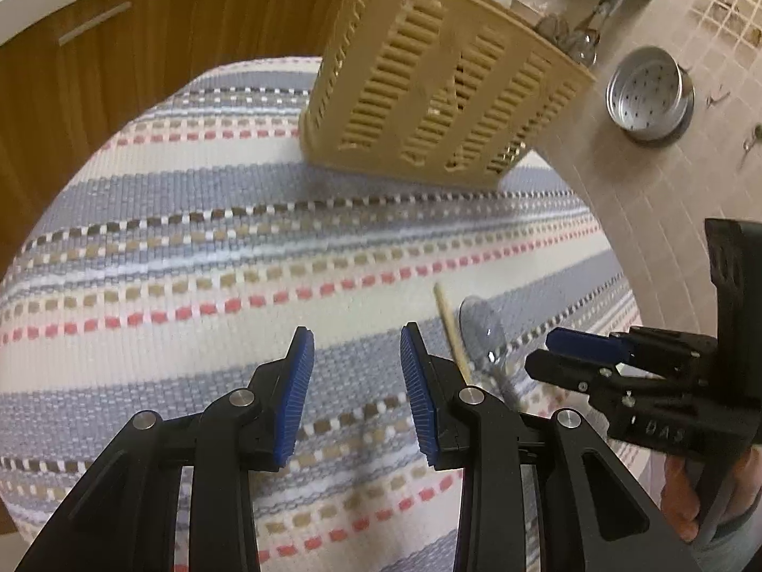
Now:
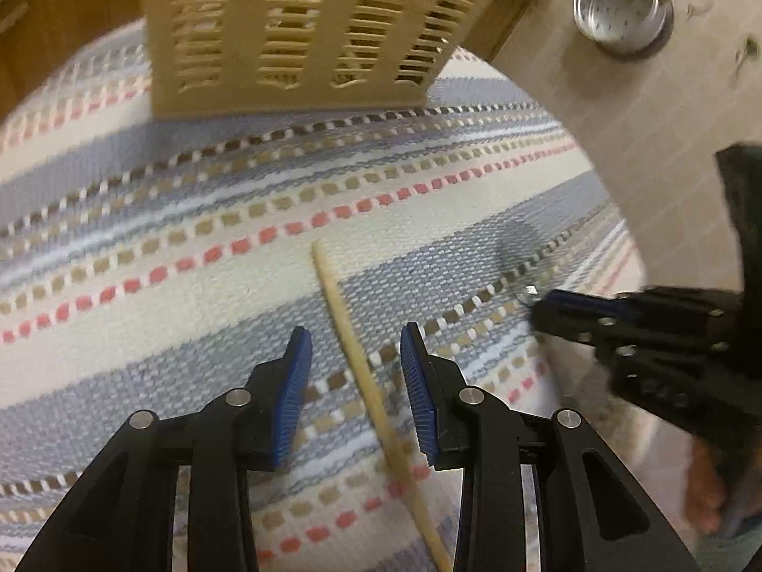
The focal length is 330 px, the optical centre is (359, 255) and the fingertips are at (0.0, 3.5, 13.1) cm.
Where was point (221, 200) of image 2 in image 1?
[371, 241]
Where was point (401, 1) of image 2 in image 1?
[507, 117]
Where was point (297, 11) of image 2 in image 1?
[445, 114]
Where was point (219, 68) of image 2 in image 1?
[375, 139]
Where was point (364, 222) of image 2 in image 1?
[463, 273]
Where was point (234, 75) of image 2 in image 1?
[384, 147]
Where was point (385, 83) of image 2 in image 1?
[477, 171]
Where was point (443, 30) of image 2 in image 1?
[525, 139]
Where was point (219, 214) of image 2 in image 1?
[370, 251]
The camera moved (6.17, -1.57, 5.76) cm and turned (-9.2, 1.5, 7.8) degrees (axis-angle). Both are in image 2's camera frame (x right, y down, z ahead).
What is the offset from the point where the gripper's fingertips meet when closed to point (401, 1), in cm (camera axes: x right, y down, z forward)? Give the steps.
Same point in image 1: (507, 117)
Lens distortion: too large to triangulate
Depth by eye ≈ 12.4 cm
Right of the camera ≈ 2.0 cm
Down from the camera ≈ -12.3 cm
Offset = (right, down, depth) − fingertips = (2.0, -12.3, 12.4) − (0.0, 3.5, 13.1) = (2.0, -15.8, -0.7) cm
If I closed now, would that point be between the fingertips? no
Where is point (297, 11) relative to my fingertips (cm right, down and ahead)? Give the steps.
Same point in image 1: (445, 114)
Lens distortion: too large to triangulate
Depth by eye ≈ 11.5 cm
Right of the camera ≈ -2.8 cm
Down from the camera ≈ -10.8 cm
Offset = (right, down, depth) − fingertips = (-2.8, -10.8, 11.5) − (0.0, 3.5, 13.1) = (-2.8, -14.3, -1.6) cm
If I closed now, would that point be between the fingertips? no
